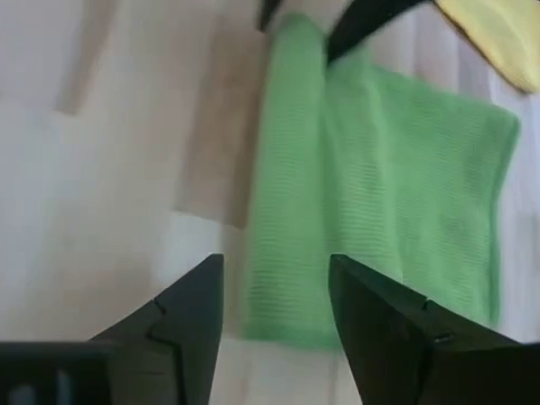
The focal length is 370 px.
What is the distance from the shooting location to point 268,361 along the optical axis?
153mm

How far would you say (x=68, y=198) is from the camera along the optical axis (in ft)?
0.42

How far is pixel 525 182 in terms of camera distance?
28.0 centimetres

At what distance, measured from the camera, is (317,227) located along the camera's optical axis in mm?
159

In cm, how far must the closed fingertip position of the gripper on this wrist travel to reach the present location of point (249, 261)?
3.5

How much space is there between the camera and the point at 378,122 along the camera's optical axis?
0.639ft

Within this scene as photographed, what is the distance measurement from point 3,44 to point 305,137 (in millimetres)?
124

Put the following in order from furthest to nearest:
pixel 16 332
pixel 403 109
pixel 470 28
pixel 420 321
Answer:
pixel 470 28, pixel 403 109, pixel 16 332, pixel 420 321

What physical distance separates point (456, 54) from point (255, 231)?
222mm

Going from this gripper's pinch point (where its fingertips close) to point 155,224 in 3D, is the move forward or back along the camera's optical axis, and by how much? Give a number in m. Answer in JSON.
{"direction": "forward", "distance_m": 0.032}

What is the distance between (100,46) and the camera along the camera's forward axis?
5.73 inches

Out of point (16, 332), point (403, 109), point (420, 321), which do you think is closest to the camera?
point (420, 321)

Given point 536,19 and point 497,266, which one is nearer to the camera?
point 497,266

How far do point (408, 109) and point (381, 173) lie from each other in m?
0.06

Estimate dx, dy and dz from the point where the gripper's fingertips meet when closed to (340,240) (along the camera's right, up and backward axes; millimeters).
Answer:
(28, 3, -52)

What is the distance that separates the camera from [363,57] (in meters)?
0.21

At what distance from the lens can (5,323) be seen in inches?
4.36

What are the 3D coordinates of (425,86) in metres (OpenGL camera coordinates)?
(0.092, 0.069, -0.223)

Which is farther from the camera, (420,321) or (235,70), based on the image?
(235,70)

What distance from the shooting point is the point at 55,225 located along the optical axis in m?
0.12

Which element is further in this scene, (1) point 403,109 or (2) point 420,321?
(1) point 403,109

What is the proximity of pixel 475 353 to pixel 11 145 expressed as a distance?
0.475 feet

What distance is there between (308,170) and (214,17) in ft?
0.29

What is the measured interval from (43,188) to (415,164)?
18.3 centimetres

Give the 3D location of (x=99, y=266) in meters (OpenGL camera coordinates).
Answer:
(-0.062, -0.023, -0.128)

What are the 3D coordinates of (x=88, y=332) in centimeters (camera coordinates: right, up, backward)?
(-6.3, -4.5, -12.2)

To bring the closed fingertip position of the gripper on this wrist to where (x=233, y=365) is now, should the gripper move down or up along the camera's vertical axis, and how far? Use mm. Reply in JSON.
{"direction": "down", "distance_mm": 46}
